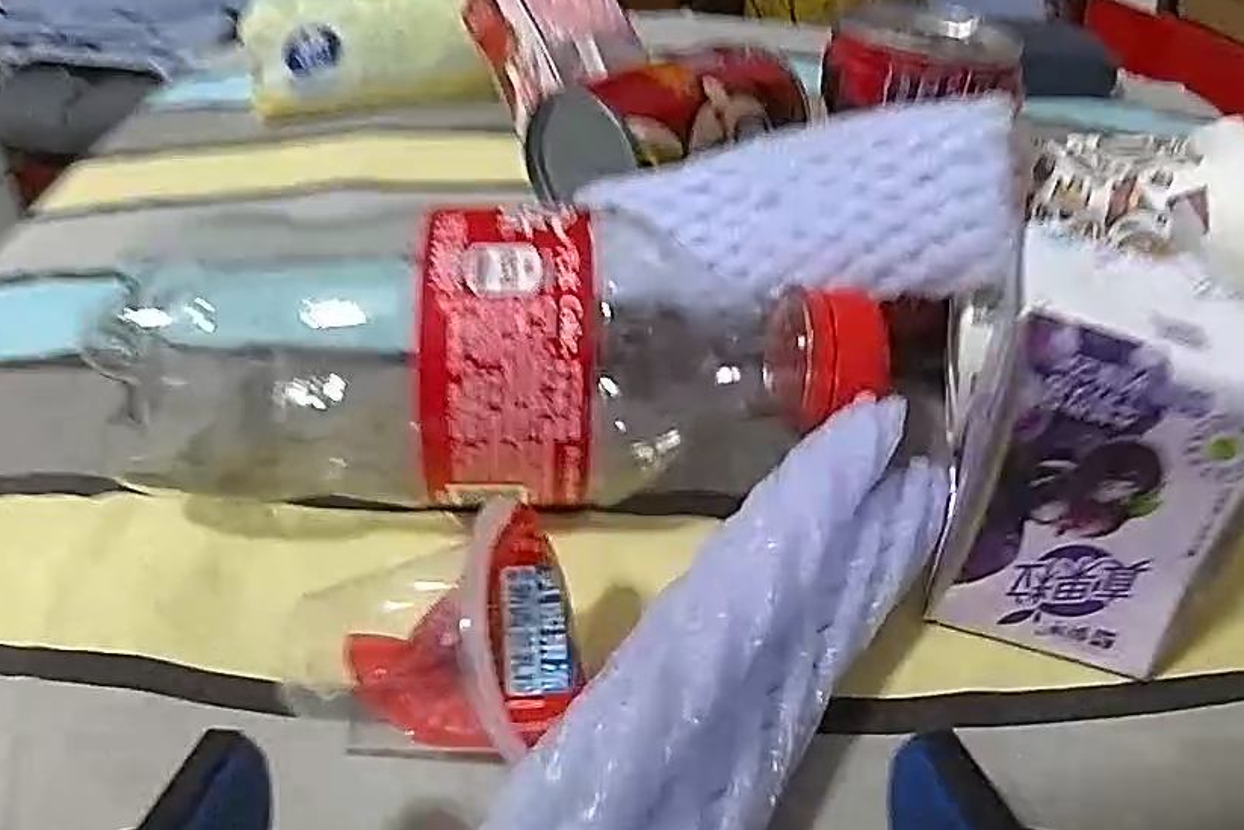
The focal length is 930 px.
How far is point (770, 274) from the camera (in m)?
0.186
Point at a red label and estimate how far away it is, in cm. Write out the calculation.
Pixel: (507, 277)
Opposite edges: (418, 353), (594, 358)
Size in the image = sqrt((594 - 418)^2 + (358 - 353)^2) = 176 px
True size ≈ 3.1 cm
Distance = focal length * true size / size in the image = 930 * 3.1 / 176 = 16.4 cm
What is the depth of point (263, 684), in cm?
15.8
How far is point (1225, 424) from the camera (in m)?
0.118
